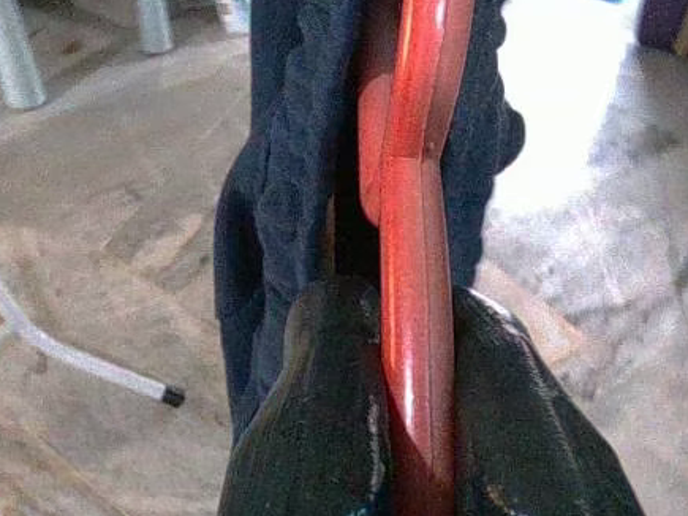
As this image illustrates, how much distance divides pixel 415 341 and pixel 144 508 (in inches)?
32.94

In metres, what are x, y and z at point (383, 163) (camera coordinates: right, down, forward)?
(0.005, -0.012, 0.081)

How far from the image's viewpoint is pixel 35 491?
0.815 meters

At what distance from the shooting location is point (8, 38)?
1.381 meters

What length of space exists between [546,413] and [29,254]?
3.917ft

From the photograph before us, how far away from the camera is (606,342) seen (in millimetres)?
1089

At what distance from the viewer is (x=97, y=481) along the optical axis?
2.714ft

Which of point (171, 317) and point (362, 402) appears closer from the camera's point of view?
point (362, 402)

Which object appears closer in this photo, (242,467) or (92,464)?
(242,467)

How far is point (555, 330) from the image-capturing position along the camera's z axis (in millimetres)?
1100

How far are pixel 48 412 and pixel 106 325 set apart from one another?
0.534 ft

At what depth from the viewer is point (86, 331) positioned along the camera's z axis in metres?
0.999

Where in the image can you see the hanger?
(419, 190)

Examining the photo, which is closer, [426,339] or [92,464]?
[426,339]

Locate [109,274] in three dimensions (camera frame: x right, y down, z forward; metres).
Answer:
(-0.393, 0.028, 1.096)

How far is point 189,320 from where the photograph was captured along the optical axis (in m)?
1.033

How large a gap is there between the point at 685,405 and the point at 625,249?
39.5cm

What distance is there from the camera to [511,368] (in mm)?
67
